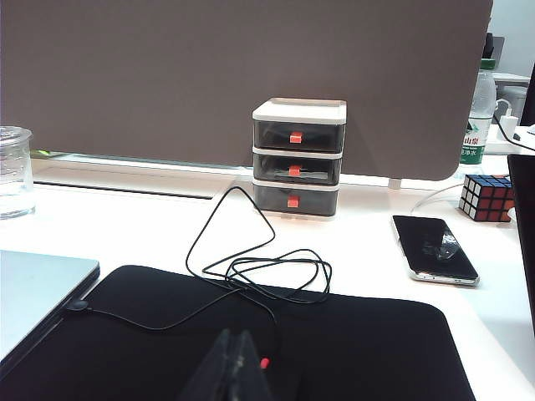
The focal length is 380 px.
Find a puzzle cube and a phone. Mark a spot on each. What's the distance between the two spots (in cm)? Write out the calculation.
Puzzle cube: at (486, 198), depth ≈ 56.7 cm
Phone: at (435, 249), depth ≈ 48.3 cm
Gap across the image ≈ 13.0 cm
Depth gap = 56.7 − 48.3 = 8.4 cm
Straight-line distance = √(gap across the image² + depth gap²) = √(13.0² + 8.4²) = 15.5 cm
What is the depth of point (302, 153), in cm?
53.6
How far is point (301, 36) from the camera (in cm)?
62.4
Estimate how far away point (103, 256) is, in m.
0.466
